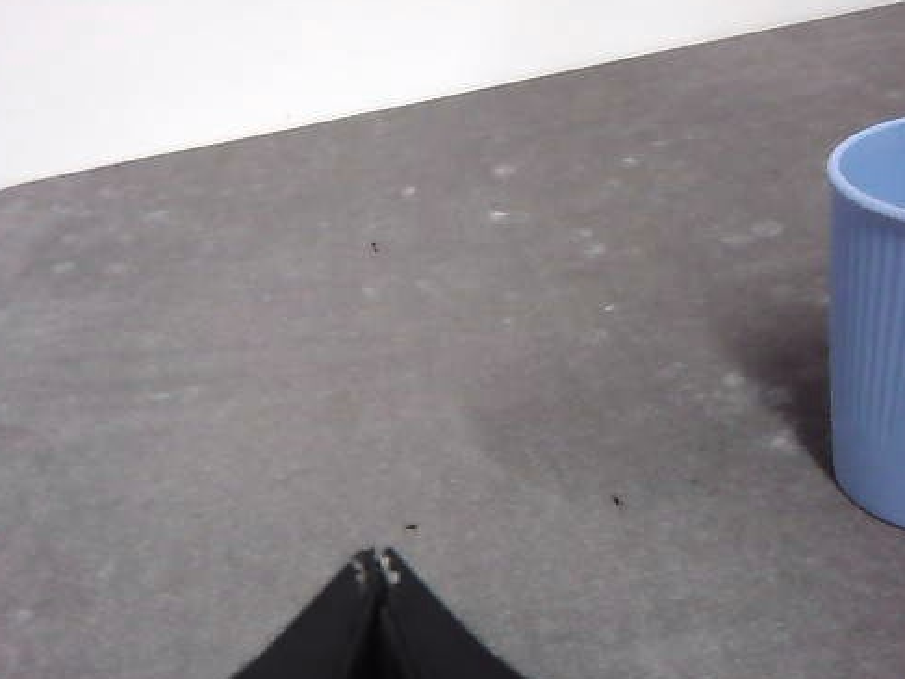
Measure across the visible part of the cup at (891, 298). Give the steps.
Real size ≈ 12.1 cm
Edges: (891, 121), (891, 522)
Apparent size = 522 - 121 = 401 px
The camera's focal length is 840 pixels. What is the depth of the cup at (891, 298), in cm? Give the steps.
Distance from the camera = focal length × real size / apparent size = 840 × 12.1 / 401 = 25.3 cm
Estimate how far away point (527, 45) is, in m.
0.722
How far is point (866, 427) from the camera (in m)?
0.254
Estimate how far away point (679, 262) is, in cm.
42.5
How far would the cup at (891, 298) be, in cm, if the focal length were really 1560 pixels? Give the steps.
Distance from the camera = focal length × real size / apparent size = 1560 × 12.1 / 401 = 47.1 cm
